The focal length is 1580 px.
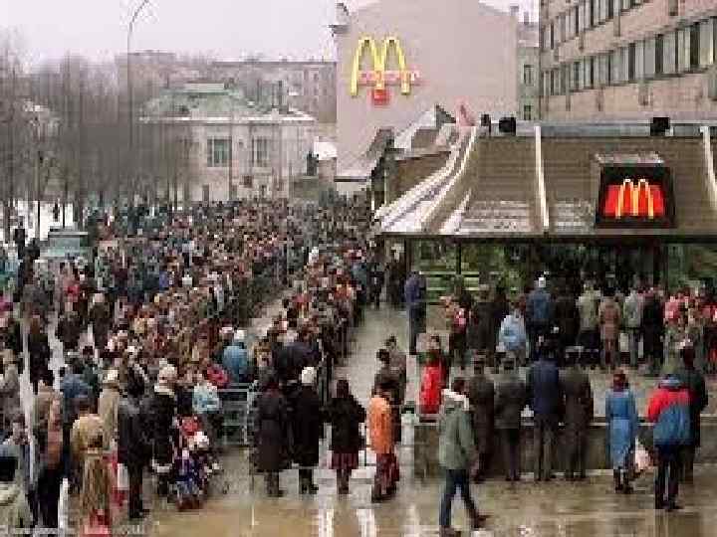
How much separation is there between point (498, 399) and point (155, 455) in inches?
157

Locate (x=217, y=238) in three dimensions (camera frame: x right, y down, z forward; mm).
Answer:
(-4362, -940, 49062)

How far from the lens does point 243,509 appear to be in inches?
699

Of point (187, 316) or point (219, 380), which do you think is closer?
point (219, 380)

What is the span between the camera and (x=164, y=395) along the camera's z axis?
17906 mm

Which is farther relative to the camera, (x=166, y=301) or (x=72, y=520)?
(x=166, y=301)

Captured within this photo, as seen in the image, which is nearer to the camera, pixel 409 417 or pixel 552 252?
pixel 409 417

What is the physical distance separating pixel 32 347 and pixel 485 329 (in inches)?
286

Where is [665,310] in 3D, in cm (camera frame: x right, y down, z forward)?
(478, 66, 2466)

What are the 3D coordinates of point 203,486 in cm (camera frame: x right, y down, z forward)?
(-178, 251, 1820)

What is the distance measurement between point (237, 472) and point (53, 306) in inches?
707

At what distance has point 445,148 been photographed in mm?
33875

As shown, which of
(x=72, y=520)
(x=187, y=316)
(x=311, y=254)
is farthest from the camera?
(x=311, y=254)

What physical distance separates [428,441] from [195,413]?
9.58ft

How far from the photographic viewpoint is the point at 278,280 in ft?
141

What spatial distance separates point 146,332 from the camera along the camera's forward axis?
24.0 m

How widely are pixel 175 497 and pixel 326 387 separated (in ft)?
19.8

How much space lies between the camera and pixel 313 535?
648 inches

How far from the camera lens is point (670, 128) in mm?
29594

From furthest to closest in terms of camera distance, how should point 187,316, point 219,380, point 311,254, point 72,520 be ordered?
point 311,254 → point 187,316 → point 219,380 → point 72,520

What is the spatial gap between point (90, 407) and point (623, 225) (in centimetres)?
1233

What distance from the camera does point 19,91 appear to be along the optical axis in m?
72.9

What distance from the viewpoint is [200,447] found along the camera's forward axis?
719 inches
